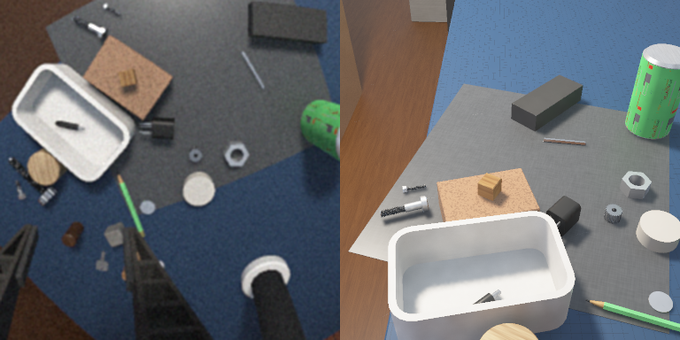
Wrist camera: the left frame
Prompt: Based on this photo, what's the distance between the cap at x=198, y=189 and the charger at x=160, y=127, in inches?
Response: The distance is about 4.4 in.

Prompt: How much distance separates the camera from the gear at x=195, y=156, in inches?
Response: Depth: 17.2 in.

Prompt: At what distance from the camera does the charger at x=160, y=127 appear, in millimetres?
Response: 400 mm or so.

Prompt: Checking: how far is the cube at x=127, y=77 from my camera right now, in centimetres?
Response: It's 35.1 cm away.

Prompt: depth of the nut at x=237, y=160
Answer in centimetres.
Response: The nut at x=237, y=160 sits about 43.4 cm away.

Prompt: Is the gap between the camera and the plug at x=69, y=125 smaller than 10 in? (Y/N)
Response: N.

